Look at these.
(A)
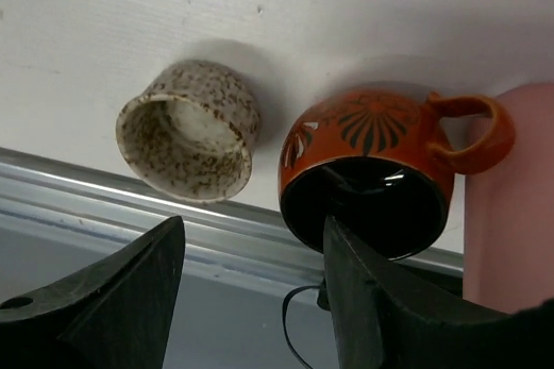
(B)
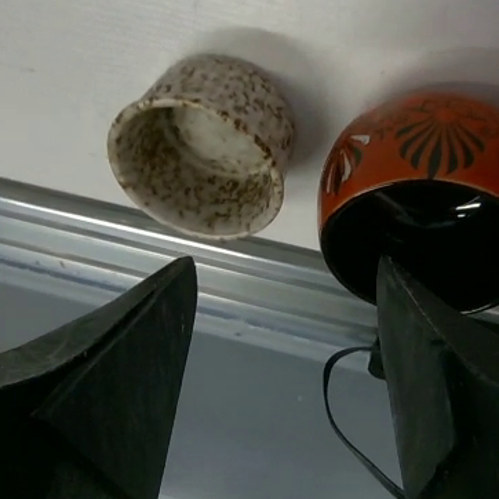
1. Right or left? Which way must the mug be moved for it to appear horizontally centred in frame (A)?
left
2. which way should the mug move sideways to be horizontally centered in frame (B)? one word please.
left
